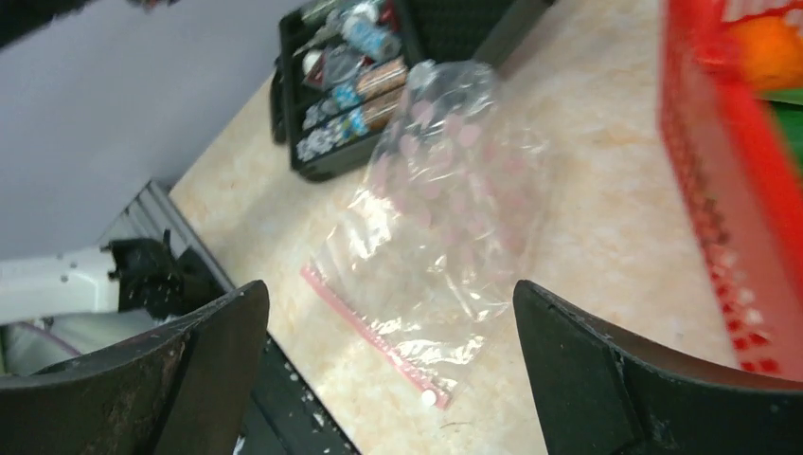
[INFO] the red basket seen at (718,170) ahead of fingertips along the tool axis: 13.2cm
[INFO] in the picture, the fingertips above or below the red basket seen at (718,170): below
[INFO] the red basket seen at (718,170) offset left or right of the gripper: right 22.5cm
